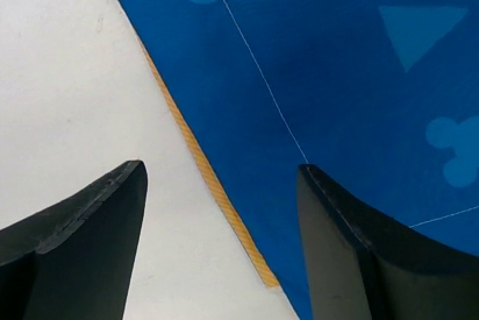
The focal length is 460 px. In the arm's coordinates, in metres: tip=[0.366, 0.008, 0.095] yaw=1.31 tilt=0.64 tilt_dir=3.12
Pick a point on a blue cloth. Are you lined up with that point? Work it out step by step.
Blue cloth: pixel (393, 14)
Going straight down, the gripper lands at: (253, 117)
Gap right in the image ~ 0.060 m
Gap up in the image ~ 0.050 m
Image right, in the arm's axes = (cos(yaw), sin(yaw)) = (cos(1.31), sin(1.31)) = (0.258, 0.966)
Image up, in the arm's axes = (-sin(yaw), cos(yaw)) = (-0.966, 0.258)
Move = gap right * image right + gap up * image up = 0.060 * (0.258, 0.966) + 0.050 * (-0.966, 0.258) = (-0.033, 0.071) m
New position = tip + move = (0.366, 0.008) + (-0.033, 0.071) = (0.333, 0.079) m
Length of the move = sqrt((-0.033)**2 + 0.071**2) = 0.078 m
Lined up (within 0.02 m)? 0.078 >= 0.02, so no
